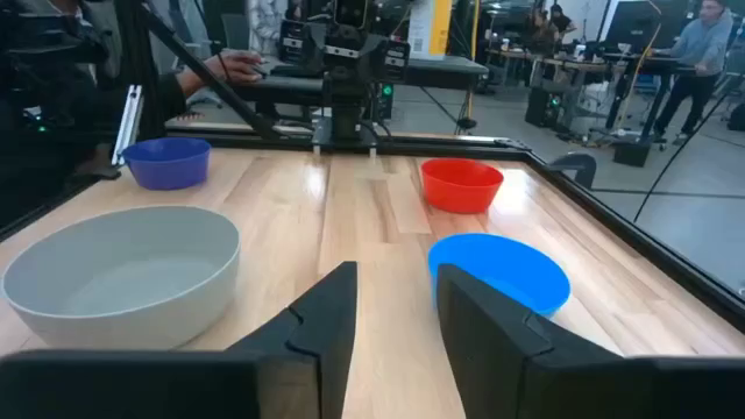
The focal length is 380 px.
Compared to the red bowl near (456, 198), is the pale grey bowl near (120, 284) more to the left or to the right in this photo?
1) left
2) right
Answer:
1) left
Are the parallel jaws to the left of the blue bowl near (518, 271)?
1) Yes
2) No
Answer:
1) Yes
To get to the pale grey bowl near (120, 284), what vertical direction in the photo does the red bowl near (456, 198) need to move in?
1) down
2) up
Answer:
1) down
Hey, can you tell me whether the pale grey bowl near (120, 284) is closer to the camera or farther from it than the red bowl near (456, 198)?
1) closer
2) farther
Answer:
1) closer
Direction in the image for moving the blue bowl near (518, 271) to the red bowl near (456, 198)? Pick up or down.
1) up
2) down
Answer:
1) up
